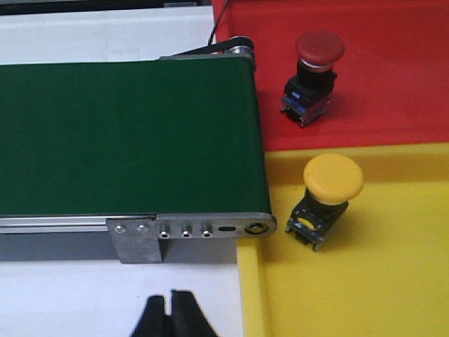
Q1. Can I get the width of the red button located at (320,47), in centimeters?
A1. 3.8

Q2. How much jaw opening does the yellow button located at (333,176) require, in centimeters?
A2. 3.6

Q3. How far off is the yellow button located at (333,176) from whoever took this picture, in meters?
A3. 0.295

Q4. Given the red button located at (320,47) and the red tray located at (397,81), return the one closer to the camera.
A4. red button

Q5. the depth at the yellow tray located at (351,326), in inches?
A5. 12.5

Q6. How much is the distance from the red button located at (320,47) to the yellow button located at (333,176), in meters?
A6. 0.127

